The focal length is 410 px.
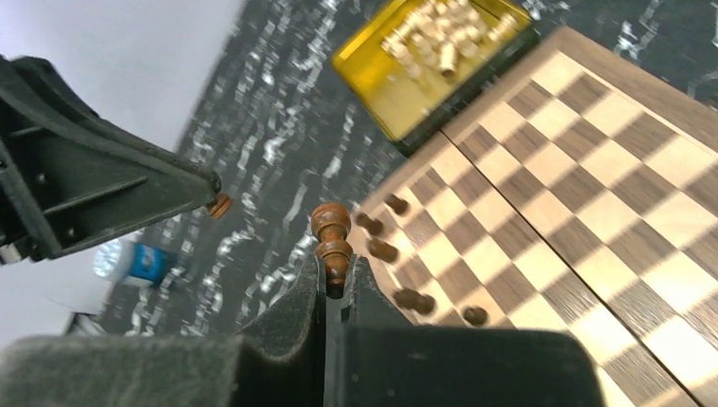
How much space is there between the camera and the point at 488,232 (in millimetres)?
340

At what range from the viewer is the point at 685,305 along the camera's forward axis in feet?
0.828

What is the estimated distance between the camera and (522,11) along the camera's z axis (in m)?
0.378

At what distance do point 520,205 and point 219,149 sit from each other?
0.489 m

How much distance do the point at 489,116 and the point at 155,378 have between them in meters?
0.386

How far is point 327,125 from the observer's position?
537 mm

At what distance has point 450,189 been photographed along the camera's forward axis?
375 millimetres

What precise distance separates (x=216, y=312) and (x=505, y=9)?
481mm

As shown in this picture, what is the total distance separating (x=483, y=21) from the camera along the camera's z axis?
1.448ft

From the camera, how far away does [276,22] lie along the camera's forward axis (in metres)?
0.702

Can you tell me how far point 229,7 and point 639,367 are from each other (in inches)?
34.27

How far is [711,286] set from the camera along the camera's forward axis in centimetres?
24.9

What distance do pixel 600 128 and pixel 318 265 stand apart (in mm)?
291

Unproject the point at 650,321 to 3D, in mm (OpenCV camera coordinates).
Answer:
(189, 76, 260)

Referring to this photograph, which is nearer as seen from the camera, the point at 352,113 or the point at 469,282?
the point at 469,282

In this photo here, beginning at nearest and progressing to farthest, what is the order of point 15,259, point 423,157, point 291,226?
point 15,259 → point 423,157 → point 291,226

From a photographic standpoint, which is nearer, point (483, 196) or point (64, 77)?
point (483, 196)

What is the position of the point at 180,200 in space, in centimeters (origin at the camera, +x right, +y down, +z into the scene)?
(-9.7, -0.1, 22.5)

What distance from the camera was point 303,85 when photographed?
597mm

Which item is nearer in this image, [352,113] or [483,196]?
[483,196]

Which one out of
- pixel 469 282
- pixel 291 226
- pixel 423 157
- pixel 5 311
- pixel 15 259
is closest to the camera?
pixel 15 259

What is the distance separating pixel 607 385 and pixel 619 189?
13.8cm

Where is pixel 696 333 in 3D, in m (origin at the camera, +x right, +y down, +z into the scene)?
(0.207, 0.080, 0.245)
